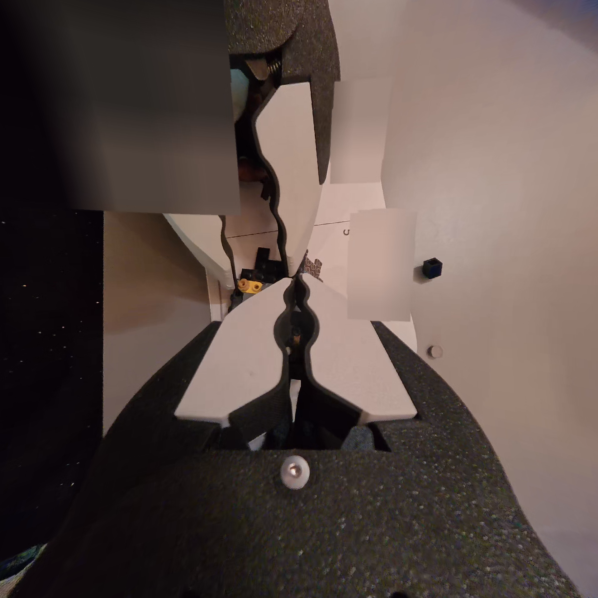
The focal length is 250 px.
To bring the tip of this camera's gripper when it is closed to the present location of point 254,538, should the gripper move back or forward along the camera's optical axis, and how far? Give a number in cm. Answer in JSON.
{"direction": "back", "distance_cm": 10.2}

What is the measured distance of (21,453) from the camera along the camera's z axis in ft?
0.501

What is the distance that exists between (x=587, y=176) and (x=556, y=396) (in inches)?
5.94

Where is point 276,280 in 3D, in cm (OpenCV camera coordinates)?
(-1.5, -1.2, 16.2)

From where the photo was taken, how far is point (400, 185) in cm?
17.4

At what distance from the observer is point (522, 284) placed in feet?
0.545

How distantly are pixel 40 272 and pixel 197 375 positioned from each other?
6.03 inches

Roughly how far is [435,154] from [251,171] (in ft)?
0.424

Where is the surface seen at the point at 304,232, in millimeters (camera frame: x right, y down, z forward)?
(3, -36, 137)

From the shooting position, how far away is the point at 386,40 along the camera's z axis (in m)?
0.186

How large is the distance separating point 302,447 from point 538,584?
0.129 meters

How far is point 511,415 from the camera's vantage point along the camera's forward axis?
0.517ft

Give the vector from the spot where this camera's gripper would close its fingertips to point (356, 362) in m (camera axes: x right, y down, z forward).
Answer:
(0.019, 0.029, -0.066)

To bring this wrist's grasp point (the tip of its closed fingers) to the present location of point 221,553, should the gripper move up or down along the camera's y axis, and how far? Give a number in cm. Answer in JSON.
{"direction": "down", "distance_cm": 5.1}

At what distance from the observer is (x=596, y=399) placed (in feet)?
0.517

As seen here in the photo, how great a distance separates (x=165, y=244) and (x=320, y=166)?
11.7cm

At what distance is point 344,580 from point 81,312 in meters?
0.201

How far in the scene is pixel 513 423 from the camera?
6.18 inches

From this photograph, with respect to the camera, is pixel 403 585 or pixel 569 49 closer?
pixel 403 585

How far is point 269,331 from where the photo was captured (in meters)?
0.091

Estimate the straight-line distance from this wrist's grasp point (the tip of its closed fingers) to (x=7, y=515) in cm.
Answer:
24.3

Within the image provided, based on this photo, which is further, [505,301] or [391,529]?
[505,301]

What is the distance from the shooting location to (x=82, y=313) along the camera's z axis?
0.167 meters

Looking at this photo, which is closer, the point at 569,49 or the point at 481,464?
the point at 481,464

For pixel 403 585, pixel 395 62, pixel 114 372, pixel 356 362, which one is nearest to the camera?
pixel 403 585

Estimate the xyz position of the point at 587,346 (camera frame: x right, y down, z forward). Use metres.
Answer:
(0.185, 0.031, 0.161)

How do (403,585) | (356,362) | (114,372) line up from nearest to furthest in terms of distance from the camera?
(403,585) → (356,362) → (114,372)
